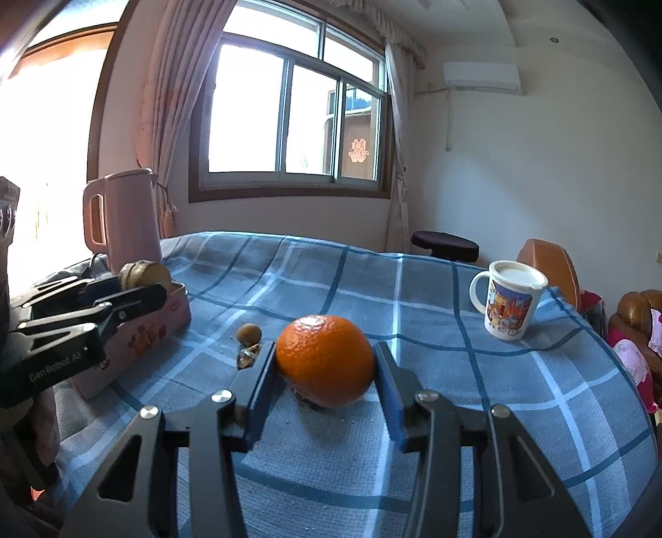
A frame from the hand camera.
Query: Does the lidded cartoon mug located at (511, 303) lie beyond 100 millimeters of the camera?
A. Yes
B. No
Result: A. Yes
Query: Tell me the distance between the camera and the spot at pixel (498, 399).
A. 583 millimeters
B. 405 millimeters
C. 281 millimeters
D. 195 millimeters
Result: D. 195 millimeters
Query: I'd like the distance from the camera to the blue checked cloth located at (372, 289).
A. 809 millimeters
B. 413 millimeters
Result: B. 413 millimeters
